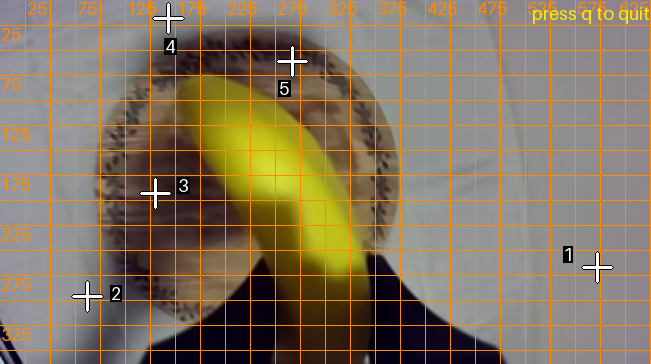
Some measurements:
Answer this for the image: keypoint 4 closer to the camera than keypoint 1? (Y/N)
Y

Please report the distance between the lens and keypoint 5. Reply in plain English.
Its depth is about 0.357m.

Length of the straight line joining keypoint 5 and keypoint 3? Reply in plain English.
Approximately 0.183m.

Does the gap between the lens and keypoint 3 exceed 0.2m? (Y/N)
Y

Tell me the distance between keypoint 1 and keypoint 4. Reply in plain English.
My estimate is 0.609m.

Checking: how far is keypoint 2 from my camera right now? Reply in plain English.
It's roughly 0.300m from the lens.

